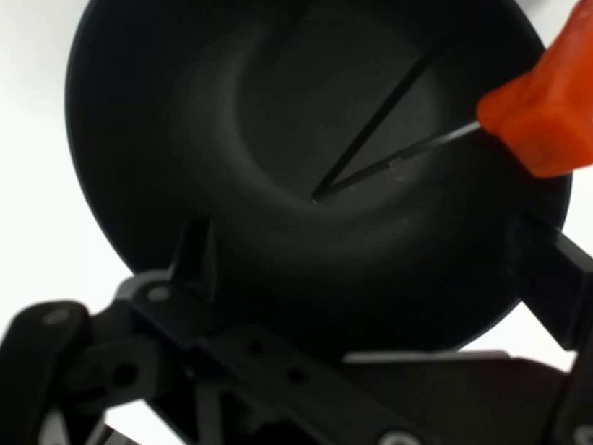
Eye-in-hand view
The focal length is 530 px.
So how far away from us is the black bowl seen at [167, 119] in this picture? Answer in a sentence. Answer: It's 0.265 m away.
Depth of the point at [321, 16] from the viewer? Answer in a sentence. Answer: The camera is 0.243 m from the point at [321, 16].
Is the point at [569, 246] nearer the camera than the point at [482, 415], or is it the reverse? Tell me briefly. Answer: the point at [482, 415]
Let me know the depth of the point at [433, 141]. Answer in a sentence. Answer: The depth is 0.246 m.
